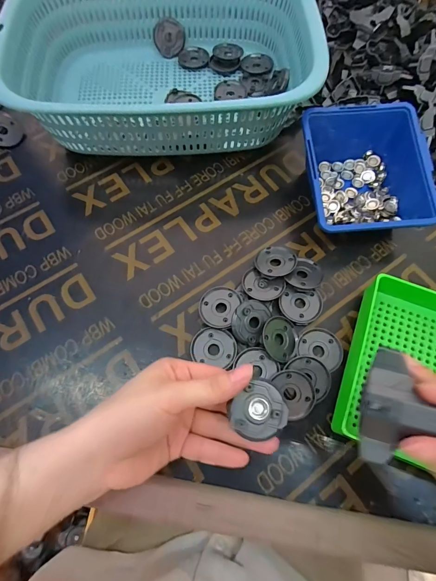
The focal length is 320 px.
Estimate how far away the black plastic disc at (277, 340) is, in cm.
29.6
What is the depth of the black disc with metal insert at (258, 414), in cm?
22.3
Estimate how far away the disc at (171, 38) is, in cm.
43.4
